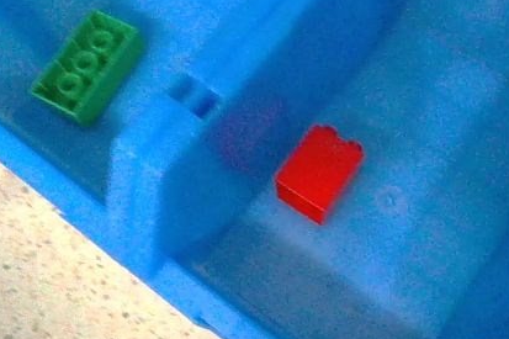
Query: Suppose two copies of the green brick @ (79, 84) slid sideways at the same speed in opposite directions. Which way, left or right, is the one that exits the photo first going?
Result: Left
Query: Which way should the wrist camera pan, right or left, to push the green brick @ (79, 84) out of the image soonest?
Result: Right
